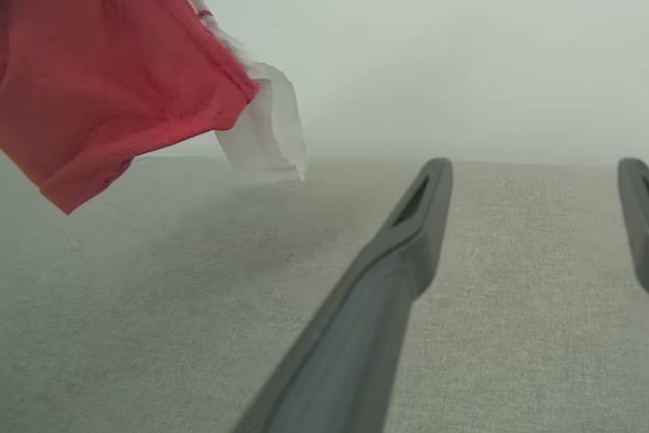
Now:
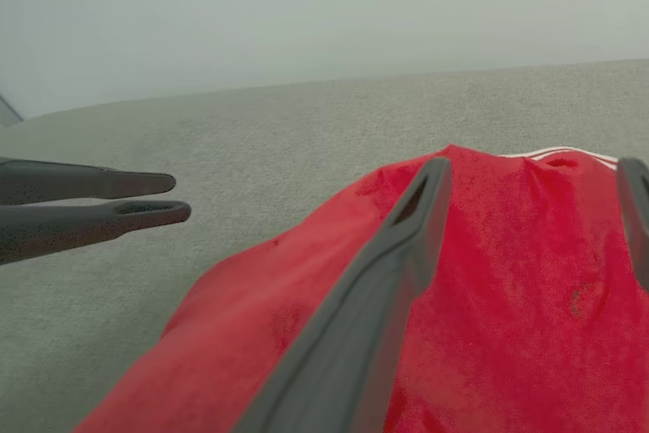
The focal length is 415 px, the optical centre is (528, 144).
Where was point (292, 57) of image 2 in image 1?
[334, 125]
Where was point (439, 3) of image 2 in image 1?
[480, 92]
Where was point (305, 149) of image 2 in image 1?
[345, 229]
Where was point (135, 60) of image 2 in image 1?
hidden
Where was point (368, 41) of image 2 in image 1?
[409, 118]
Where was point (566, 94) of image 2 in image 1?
[599, 199]
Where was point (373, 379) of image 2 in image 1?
on the gripper
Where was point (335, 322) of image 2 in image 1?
on the gripper
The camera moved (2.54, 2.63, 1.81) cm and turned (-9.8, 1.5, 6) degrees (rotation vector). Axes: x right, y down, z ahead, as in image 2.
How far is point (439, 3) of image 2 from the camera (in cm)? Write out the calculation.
Match in image 1: (480, 92)
Lens distortion: small
With the camera's turn undone = (480, 92) rotated by (9.8, -1.5, -6) degrees = (458, 24)
Shift in y = 24 - 3 = 21 px
Pixels from centre = 24 - 144 = -120 px
Depth = (focal length * move down - pixels from centre * move ahead) / shift = (415 * 2.63 - (-120) * 1.81) / 21 = (1091.45 - (-217.2)) / 21 = 1308.65 / 21 = 62.3 cm
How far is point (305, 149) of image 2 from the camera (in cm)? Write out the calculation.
Match in image 1: (345, 229)
Lens distortion: small
With the camera's turn undone = (345, 229) rotated by (9.8, -1.5, -6) degrees = (343, 176)
Shift in x = 343 - 305 = 38 px
Pixels from centre = 343 - 528 = -185 px
Depth = (focal length * move right - pixels from centre * move ahead) / shift = (415 * 2.54 - (-185) * 1.81) / 38 = (1054.1 - (-334.85)) / 38 = 1388.95 / 38 = 36.6 cm
